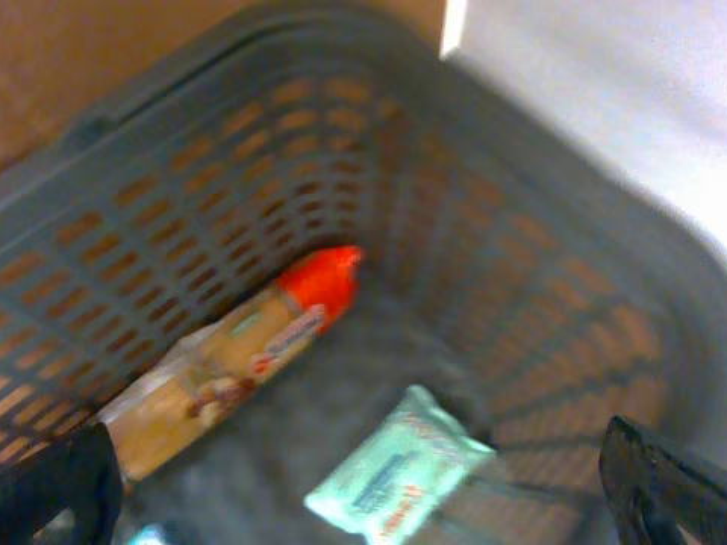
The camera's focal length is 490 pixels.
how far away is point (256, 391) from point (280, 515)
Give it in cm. approximately 10.2 cm
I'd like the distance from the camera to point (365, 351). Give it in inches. approximately 17.3 in
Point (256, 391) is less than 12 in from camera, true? no
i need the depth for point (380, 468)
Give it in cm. approximately 37.4 cm
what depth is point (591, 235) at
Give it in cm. approximately 23.6 cm
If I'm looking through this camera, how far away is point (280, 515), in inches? approximately 15.2 in
